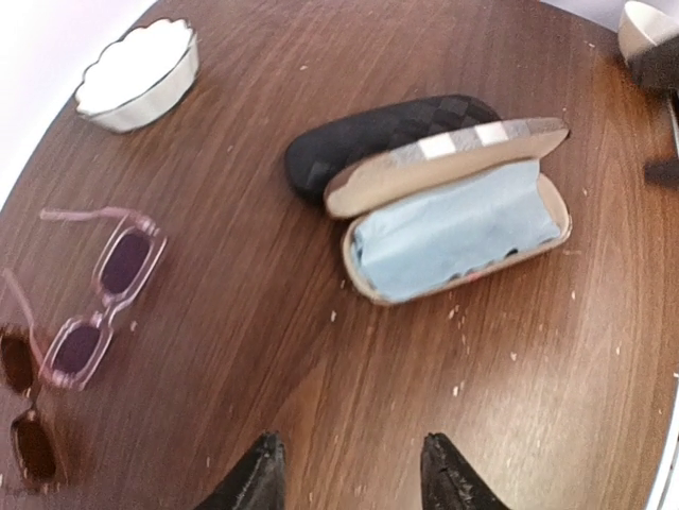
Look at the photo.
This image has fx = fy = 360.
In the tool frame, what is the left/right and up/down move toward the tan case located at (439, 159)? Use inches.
Move the gripper 1.7 inches right and 2.5 inches up.
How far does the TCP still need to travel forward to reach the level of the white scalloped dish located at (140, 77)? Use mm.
About 265 millimeters.
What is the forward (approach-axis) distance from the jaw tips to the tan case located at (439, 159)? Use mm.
117 millimeters in the pointing direction.
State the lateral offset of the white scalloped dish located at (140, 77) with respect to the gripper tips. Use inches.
From here, 8.3 inches left.
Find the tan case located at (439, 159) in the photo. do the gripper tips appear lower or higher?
The gripper tips are lower in the photo.
